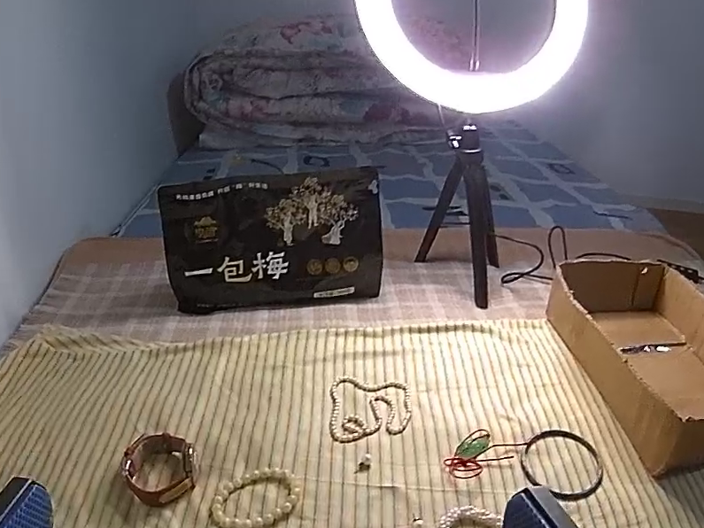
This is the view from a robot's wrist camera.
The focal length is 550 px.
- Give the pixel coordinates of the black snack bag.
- <275, 240>
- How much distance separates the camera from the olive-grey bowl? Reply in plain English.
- This image doesn't seem to have an olive-grey bowl in it.
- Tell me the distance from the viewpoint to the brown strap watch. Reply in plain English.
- From where the picture was taken, the brown strap watch is about 41.0 centimetres away.
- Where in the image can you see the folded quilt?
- <280, 79>
